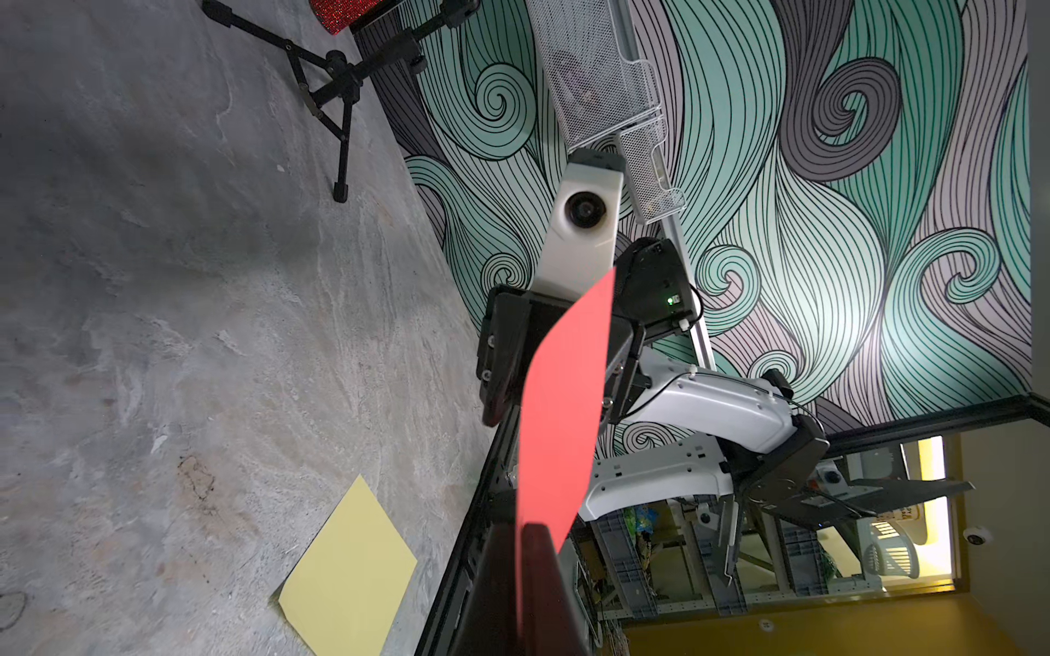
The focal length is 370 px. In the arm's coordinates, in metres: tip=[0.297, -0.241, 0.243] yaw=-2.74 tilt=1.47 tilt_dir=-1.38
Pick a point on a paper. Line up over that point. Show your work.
Paper: at (344, 589)
Spot straight below the gripper: (38, 652)
Gap right in the image: about 0.165 m
Gap up in the image: about 0.070 m
Image right, in the arm's axes = (cos(yaw), sin(yaw)) = (cos(-2.74), sin(-2.74)) = (-0.920, -0.391)
Image up, in the arm's axes = (-sin(yaw), cos(yaw)) = (0.391, -0.920)
Move = gap right * image right + gap up * image up = 0.165 * (-0.920, -0.391) + 0.070 * (0.391, -0.920) = (-0.124, -0.129) m
New position = tip + move = (0.297, -0.241) + (-0.124, -0.129) = (0.173, -0.370) m
Length of the move = sqrt((-0.124)^2 + (-0.129)^2) = 0.179 m
Lined up before the move (within 0.02 m)? 0.179 >= 0.02, so no
